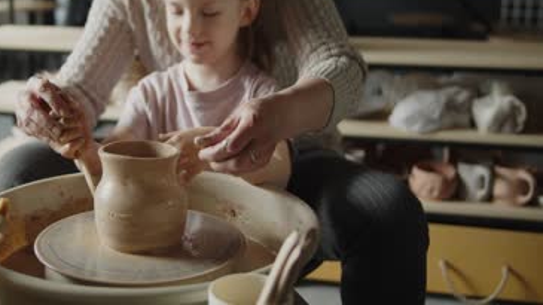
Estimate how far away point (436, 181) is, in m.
1.986
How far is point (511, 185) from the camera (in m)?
1.957
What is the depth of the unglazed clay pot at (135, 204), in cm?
81.4
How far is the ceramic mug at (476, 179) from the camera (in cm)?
198.8
